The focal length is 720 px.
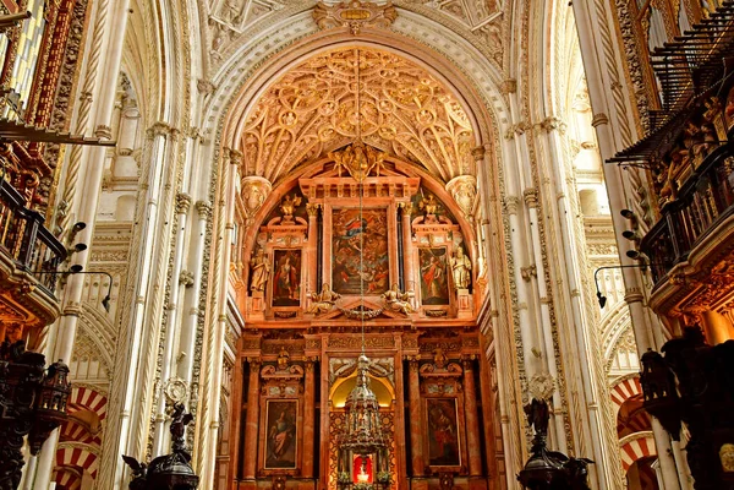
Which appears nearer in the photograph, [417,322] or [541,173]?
[541,173]

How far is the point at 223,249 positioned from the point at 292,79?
698 centimetres

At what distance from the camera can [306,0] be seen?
1866 centimetres

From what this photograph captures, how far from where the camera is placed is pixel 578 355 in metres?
13.1

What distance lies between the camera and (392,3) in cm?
1869

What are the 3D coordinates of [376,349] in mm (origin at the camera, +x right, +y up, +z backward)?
(282, -3209, -22172)

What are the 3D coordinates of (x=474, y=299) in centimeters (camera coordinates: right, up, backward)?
(340, -173, -2294)

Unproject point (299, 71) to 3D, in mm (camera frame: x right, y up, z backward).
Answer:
(-1961, 5000, -20875)

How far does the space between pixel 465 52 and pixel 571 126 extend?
137 inches

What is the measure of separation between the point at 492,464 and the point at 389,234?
8041mm

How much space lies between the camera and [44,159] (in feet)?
30.4

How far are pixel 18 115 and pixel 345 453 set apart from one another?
13.6 metres

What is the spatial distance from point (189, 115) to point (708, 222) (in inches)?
480

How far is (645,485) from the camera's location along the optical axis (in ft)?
58.7

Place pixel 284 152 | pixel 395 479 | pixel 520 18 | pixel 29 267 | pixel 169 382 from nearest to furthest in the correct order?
pixel 29 267
pixel 169 382
pixel 520 18
pixel 395 479
pixel 284 152

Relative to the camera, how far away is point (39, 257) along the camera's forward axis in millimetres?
8438

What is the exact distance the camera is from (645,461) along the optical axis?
18031mm

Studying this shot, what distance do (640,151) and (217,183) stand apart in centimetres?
1037

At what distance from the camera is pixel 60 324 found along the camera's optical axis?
9039mm

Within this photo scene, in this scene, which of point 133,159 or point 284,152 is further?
point 284,152

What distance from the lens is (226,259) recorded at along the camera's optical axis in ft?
55.3

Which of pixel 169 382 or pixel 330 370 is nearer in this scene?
pixel 169 382

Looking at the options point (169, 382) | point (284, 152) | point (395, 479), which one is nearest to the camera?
point (169, 382)
